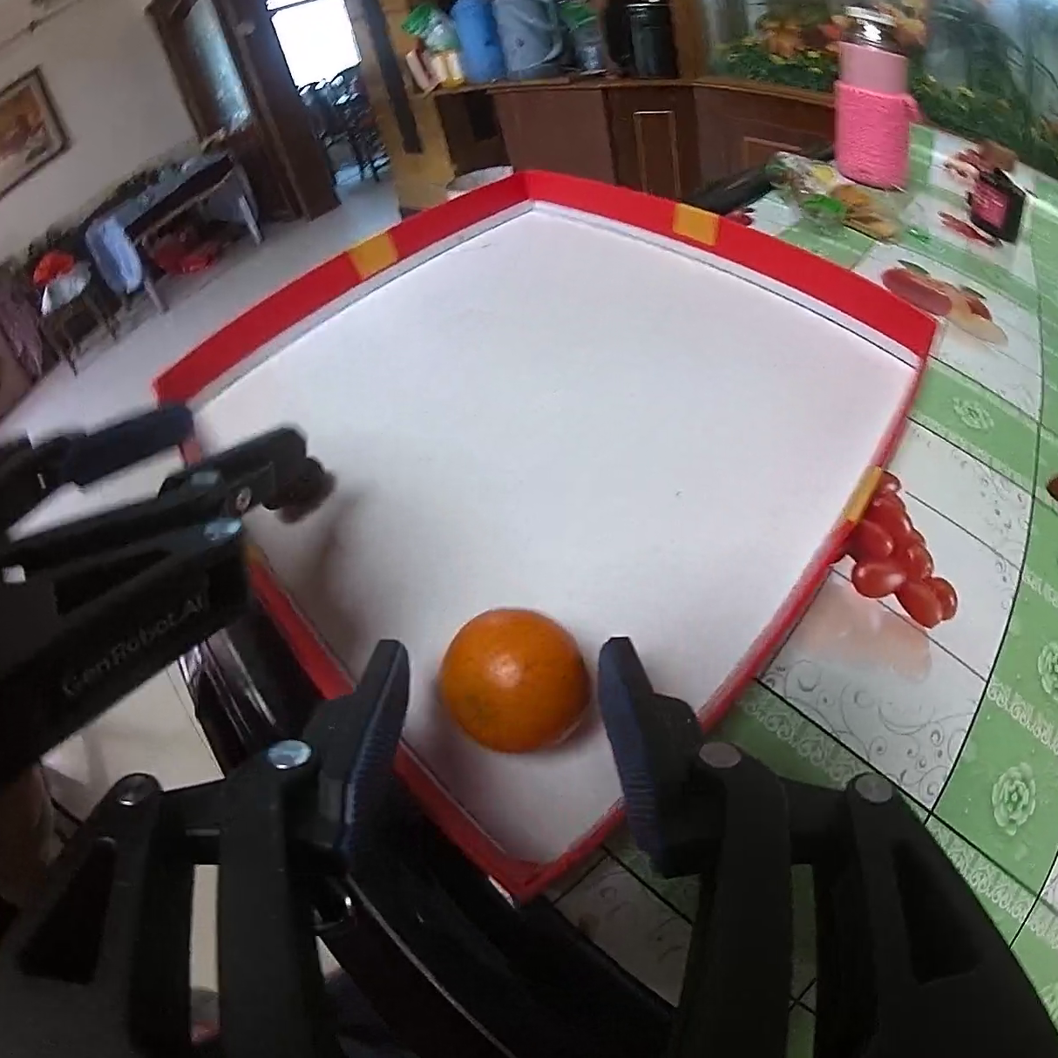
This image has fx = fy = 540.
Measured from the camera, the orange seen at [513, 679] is 10.4 centimetres away.
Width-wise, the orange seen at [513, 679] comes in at 3.3 centimetres.
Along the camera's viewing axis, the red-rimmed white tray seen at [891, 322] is 18.3 centimetres out.
